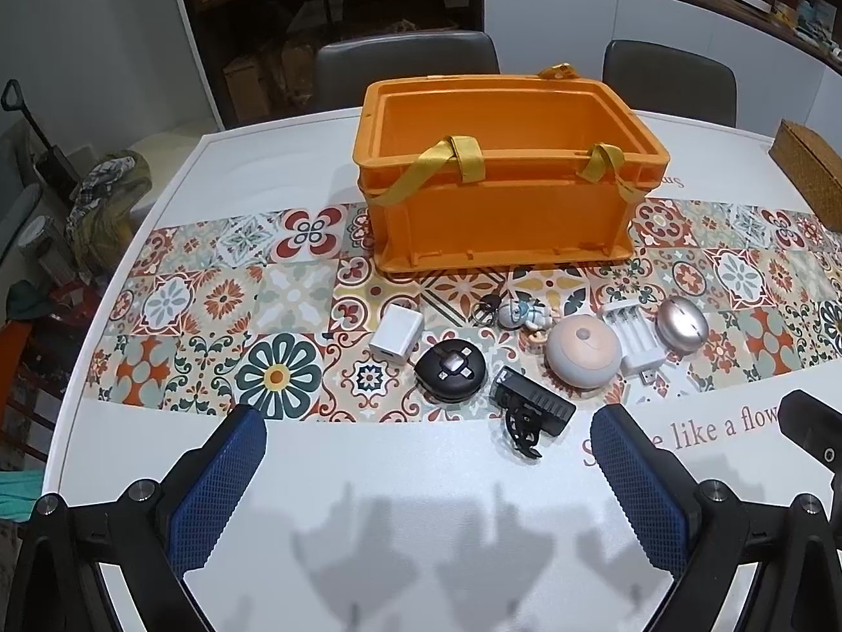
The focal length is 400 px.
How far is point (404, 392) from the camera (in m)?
0.34
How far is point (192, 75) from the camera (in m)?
1.22
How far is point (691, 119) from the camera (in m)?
0.67
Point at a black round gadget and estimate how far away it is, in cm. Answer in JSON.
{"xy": [452, 368], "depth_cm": 32.7}
